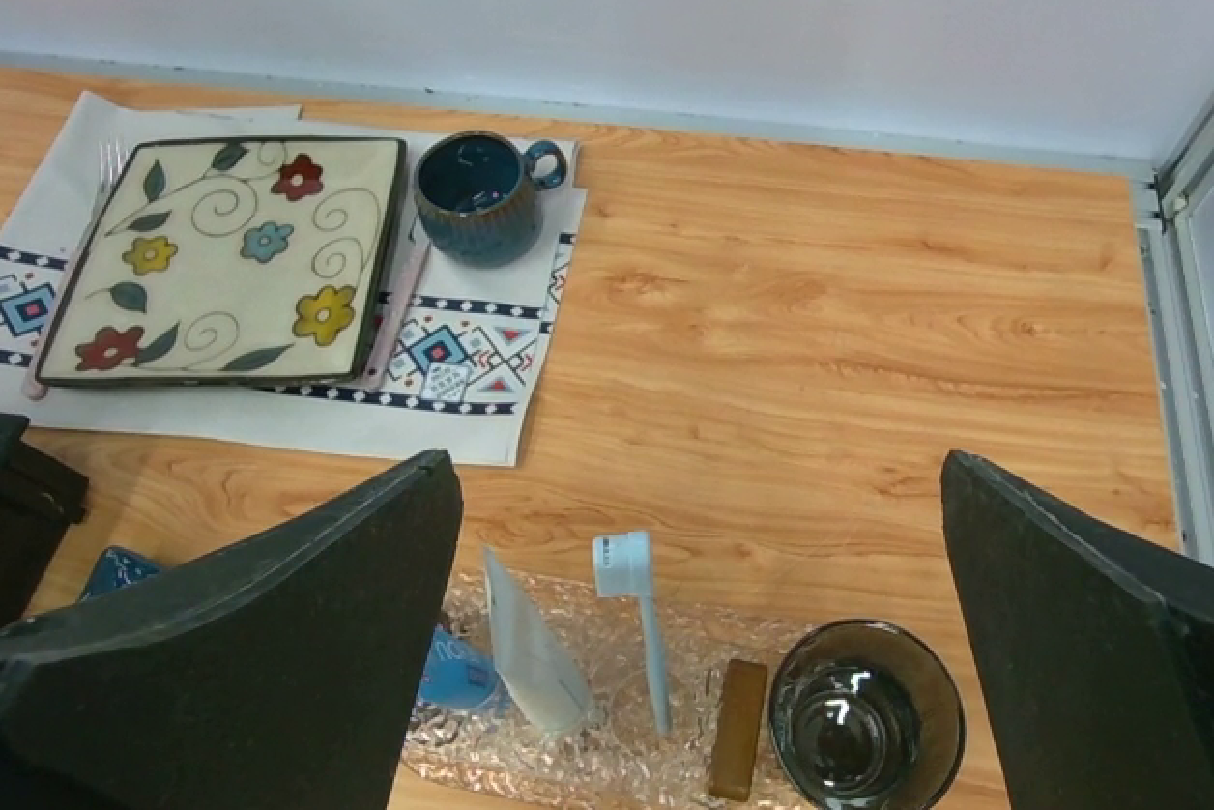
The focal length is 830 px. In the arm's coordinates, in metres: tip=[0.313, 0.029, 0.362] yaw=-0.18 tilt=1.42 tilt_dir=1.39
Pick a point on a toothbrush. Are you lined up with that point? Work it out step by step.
Toothbrush: at (623, 561)
Where the gripper would land if lowered straight down: (692, 736)
Error right in the image ≈ -0.024 m
Error up in the image ≈ 0.034 m
Image right, in the arm's axes = (cos(yaw), sin(yaw)) = (cos(-0.18), sin(-0.18)) = (0.984, -0.179)
Image up, in the arm's axes = (-sin(yaw), cos(yaw)) = (0.179, 0.984)
Move = error right × image right + error up × image up = -0.024 × (0.984, -0.179) + 0.034 × (0.179, 0.984) = (-0.018, 0.038) m
Target = tip + move = (0.313, 0.029) + (-0.018, 0.038) = (0.295, 0.067) m
Length of the move = √((-0.018)² + 0.038²) = 0.042 m
Lined up (within 0.02 m)? 0.042 ≥ 0.02, so no
